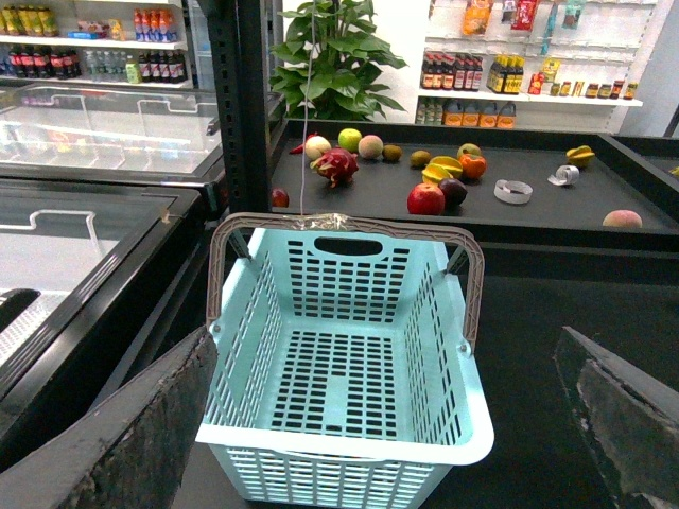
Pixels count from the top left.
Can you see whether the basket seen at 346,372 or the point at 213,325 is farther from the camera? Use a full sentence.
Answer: Between the point at 213,325 and the basket seen at 346,372, the one that lies farther from the camera is the basket seen at 346,372.
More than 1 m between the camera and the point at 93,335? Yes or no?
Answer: No.
